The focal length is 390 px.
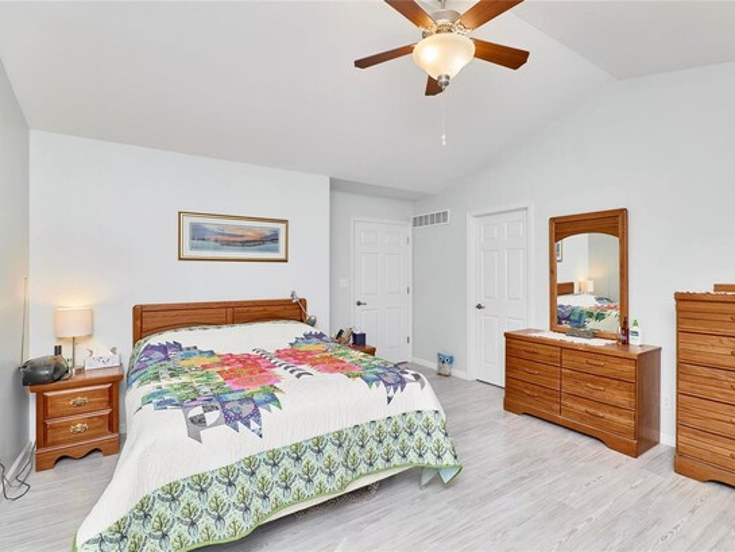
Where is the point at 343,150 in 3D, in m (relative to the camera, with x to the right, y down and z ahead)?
(-0.24, -1.27, 3.97)

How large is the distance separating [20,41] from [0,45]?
0.12 metres

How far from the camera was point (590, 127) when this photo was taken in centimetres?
354

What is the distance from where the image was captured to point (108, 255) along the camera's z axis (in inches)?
136

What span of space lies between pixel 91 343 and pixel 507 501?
135 inches

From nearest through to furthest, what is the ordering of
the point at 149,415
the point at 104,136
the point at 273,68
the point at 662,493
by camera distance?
the point at 149,415, the point at 662,493, the point at 273,68, the point at 104,136

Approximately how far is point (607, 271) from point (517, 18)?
7.32 ft

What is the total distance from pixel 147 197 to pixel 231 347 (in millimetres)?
1572

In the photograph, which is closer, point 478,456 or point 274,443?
point 274,443

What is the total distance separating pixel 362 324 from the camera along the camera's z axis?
532 cm

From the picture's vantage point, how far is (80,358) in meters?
3.36

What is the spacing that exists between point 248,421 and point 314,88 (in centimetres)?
246

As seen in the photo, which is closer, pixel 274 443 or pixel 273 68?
pixel 274 443

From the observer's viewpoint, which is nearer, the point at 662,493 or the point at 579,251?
the point at 662,493

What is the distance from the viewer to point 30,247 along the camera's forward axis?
126 inches

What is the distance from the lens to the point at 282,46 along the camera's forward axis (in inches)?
105

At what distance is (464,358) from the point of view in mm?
4857

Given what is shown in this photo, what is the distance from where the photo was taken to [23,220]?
3.05m

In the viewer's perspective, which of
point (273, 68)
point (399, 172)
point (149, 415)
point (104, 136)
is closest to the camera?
point (149, 415)

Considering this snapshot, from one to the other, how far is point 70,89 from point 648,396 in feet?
15.7

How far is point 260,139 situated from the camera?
367 centimetres

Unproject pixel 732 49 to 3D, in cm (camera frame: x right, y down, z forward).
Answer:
(248, -153, 251)

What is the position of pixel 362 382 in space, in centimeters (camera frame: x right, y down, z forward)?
(-3, 64, 235)
